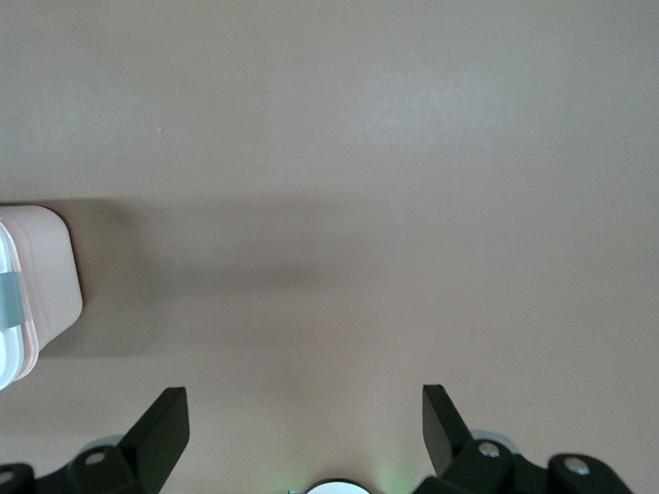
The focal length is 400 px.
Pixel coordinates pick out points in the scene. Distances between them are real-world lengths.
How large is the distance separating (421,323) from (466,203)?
0.634 ft

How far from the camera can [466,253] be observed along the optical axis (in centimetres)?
57.8

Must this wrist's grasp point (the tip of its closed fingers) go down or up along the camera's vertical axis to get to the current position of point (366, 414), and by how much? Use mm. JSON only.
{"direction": "down", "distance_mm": 215}

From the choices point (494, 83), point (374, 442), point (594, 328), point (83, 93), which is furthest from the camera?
point (374, 442)

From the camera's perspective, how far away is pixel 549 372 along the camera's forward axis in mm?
617

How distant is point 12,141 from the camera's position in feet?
1.90

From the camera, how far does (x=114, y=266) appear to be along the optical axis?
0.62 meters

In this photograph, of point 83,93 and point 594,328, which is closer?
point 83,93

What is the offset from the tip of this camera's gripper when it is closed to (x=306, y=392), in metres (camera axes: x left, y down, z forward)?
(0.031, 0.177, 0.491)

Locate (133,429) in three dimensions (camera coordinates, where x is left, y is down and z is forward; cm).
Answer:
(6.0, 5.5, 11.9)

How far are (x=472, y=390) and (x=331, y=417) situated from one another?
234 mm

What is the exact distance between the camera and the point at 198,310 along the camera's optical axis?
62.9 cm

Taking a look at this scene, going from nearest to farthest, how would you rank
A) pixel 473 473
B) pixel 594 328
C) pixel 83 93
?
pixel 473 473
pixel 83 93
pixel 594 328

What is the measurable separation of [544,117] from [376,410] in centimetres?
50.4

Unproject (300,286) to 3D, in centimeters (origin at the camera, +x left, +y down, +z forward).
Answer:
(4.8, 5.8, 60.8)

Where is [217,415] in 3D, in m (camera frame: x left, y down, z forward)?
(0.195, 0.285, 0.678)

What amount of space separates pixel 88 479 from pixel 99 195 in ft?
1.94

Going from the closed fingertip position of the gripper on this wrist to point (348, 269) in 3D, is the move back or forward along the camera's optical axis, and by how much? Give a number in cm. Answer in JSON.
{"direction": "forward", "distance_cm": 43.2}

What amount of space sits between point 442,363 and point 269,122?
44.7 centimetres

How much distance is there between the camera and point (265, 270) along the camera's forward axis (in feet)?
1.98

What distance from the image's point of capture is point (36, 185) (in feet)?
1.95

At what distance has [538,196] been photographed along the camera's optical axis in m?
0.55

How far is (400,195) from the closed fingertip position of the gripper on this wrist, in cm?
43.5

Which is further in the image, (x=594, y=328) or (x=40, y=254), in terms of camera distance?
(x=594, y=328)

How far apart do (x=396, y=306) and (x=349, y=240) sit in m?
0.12

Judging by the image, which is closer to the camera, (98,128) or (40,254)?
(40,254)

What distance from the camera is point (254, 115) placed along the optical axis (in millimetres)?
549
